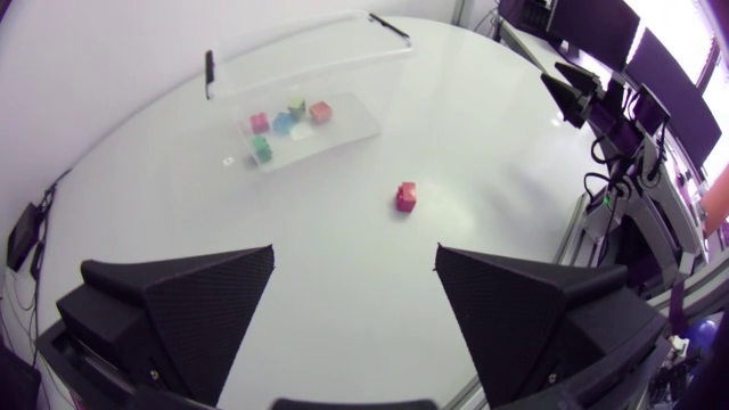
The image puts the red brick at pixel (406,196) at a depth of 14.1 inches.
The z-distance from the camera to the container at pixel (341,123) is 15.6 inches.
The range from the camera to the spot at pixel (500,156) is 17.6 inches.
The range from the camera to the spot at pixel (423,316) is 11.5 inches.
